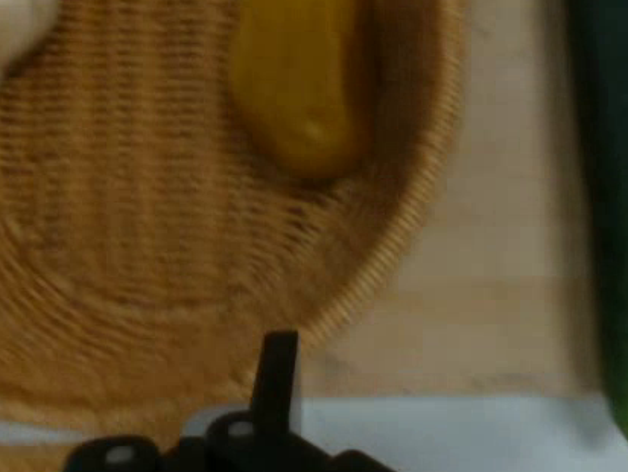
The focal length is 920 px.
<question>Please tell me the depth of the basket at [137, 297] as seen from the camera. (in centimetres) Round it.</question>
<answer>The basket at [137, 297] sits about 39 centimetres away.</answer>
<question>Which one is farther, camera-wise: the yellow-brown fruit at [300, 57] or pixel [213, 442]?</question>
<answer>The yellow-brown fruit at [300, 57] is further.</answer>
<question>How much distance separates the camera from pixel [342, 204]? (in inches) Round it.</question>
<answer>The depth is 15 inches.</answer>
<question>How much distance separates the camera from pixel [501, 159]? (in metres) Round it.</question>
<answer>It's roughly 0.37 metres from the lens.</answer>
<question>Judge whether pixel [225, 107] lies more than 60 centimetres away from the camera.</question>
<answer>No</answer>
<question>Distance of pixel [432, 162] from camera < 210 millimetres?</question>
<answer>No</answer>
